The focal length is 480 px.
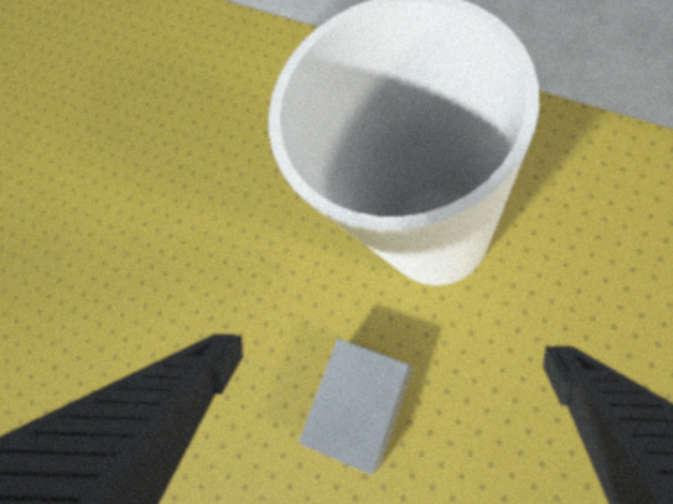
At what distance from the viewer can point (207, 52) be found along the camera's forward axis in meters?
0.294

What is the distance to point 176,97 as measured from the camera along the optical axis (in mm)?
290

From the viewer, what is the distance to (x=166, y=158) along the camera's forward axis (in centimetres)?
28.0

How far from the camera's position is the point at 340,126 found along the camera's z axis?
0.159 m

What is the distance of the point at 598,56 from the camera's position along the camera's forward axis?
0.860m

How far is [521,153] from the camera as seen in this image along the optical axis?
0.347 feet

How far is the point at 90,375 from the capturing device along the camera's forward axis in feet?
0.837

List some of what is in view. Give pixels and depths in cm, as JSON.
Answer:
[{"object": "block", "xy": [356, 406], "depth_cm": 19.7}, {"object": "cup", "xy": [408, 128], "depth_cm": 18.0}]
